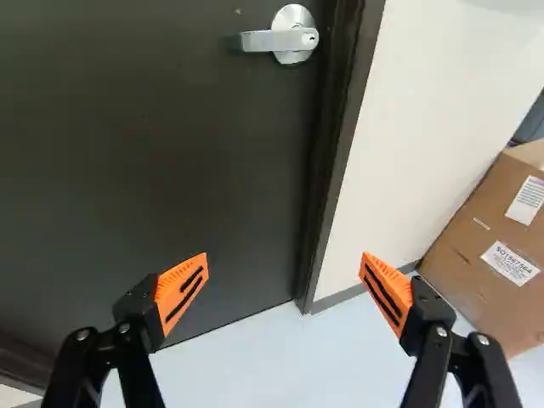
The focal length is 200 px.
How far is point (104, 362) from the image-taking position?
0.10m

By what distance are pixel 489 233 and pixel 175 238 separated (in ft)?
3.52

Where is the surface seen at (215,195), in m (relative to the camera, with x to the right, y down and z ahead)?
(-0.155, -0.043, 0.494)

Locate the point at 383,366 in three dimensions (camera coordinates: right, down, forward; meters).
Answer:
(0.414, 0.609, 0.793)

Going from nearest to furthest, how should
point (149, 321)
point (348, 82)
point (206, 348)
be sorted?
point (149, 321) < point (348, 82) < point (206, 348)

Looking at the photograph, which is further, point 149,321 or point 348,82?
point 348,82

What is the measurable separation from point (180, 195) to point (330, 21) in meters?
0.44

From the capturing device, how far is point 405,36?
33.8 centimetres

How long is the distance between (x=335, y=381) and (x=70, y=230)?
95.6 cm

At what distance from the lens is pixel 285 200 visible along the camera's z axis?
1.909 feet

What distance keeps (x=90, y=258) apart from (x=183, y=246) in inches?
8.07

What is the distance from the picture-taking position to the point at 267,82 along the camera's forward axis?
1.251 feet

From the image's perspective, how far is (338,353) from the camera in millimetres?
834

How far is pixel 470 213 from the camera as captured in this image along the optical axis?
79.5 centimetres

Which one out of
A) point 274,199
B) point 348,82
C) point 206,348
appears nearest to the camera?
point 348,82

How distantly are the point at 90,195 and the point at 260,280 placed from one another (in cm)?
58.1

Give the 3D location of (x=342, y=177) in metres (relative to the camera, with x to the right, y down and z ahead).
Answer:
(0.152, -0.085, 0.483)

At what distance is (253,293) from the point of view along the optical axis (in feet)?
2.76

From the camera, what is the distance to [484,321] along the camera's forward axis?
0.81m

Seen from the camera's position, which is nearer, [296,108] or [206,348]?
[296,108]

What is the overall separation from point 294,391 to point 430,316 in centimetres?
88.0

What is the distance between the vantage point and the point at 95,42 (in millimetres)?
272

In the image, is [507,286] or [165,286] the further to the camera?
[507,286]
